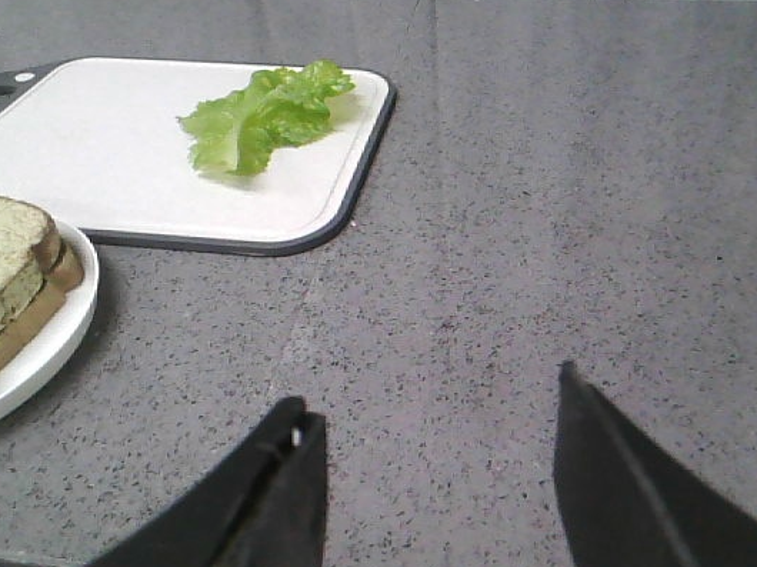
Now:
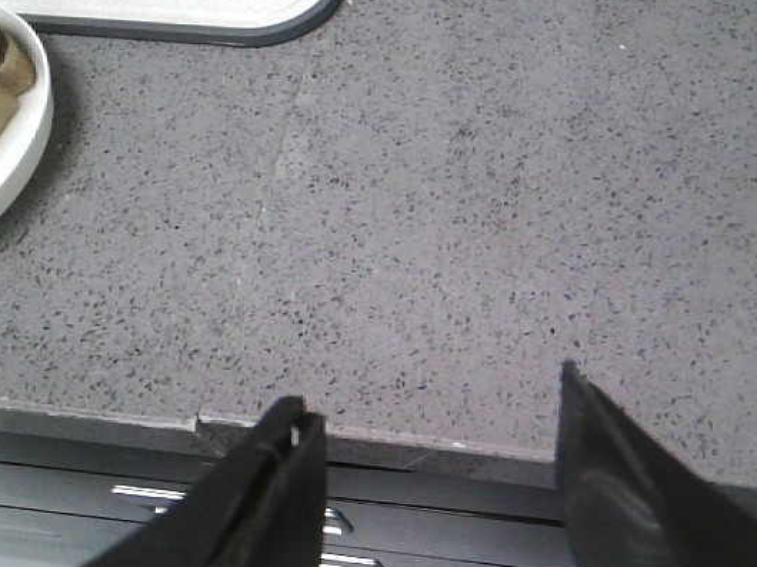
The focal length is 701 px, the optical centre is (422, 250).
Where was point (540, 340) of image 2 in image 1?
[514, 503]
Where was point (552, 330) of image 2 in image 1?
[524, 494]
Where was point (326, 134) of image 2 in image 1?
[329, 326]
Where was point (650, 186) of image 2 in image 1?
[605, 372]
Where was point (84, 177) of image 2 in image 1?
[116, 359]
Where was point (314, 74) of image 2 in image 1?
[321, 279]
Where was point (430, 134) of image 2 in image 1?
[418, 327]
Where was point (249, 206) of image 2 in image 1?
[258, 384]
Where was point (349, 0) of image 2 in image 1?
[353, 223]
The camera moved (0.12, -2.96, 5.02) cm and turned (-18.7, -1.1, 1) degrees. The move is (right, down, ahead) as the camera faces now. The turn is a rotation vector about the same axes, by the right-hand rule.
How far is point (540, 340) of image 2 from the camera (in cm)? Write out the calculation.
In image 1: (514, 503)
Lens distortion: small
With the camera's turn undone = (514, 503) rotated by (18.7, 1.1, -1) degrees = (524, 263)
Disparity in y = 263 - 340 = -77 px
Pixels from centre = 263 - 250 = 13 px
Depth = (focal length * move down - pixels from centre * move ahead) / disparity = (701 * (-2.96) - 13 * 5.02) / (-77) = (-2074.96 - 65.26) / (-77) = -2140.22 / (-77) = 27.8 cm
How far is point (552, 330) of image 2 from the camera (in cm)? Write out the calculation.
In image 1: (524, 494)
Lens distortion: small
With the camera's turn undone = (524, 494) rotated by (18.7, 1.1, -1) degrees = (534, 255)
Disparity in y = 255 - 330 = -75 px
Pixels from centre = 255 - 250 = 5 px
Depth = (focal length * move down - pixels from centre * move ahead) / disparity = (701 * (-2.96) - 5 * 5.02) / (-75) = (-2074.96 - 25.1) / (-75) = -2100.06 / (-75) = 28.0 cm
